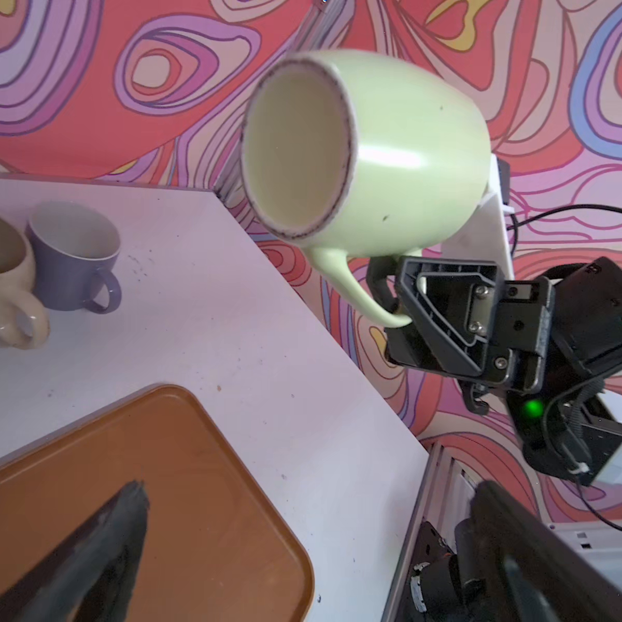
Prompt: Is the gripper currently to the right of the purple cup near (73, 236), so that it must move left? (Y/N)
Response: Y

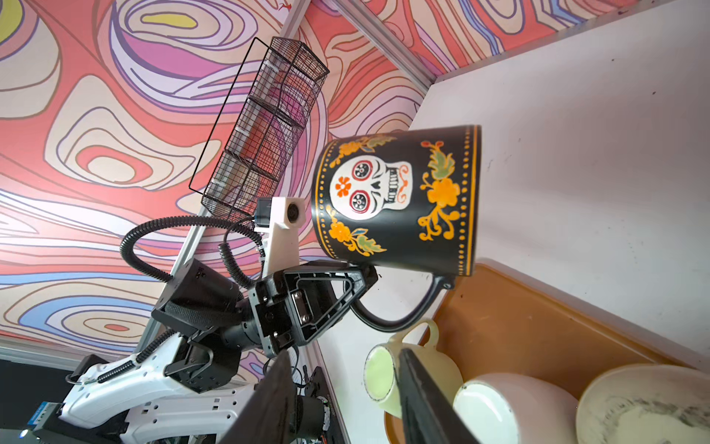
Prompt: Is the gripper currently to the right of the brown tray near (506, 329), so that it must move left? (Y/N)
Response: N

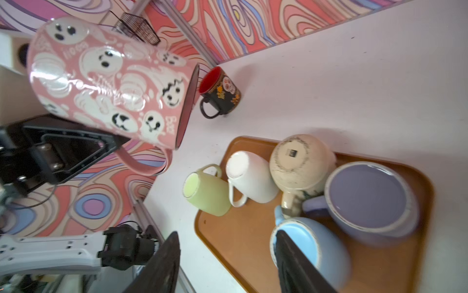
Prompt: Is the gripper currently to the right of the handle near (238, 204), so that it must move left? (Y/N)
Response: N

